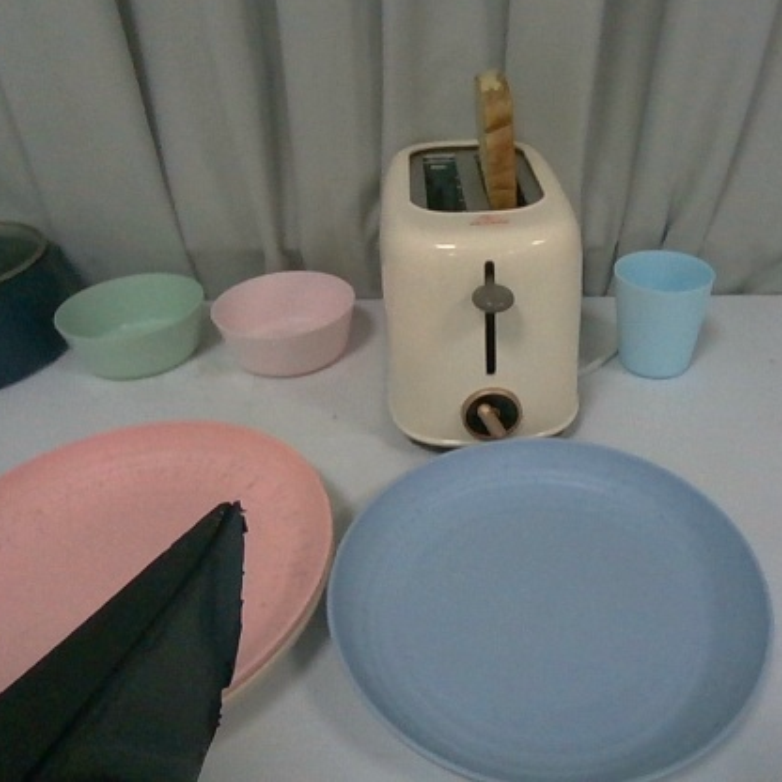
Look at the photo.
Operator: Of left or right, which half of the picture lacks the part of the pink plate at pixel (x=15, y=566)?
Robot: Right
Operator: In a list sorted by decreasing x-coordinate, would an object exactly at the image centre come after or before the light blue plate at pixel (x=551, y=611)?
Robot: After
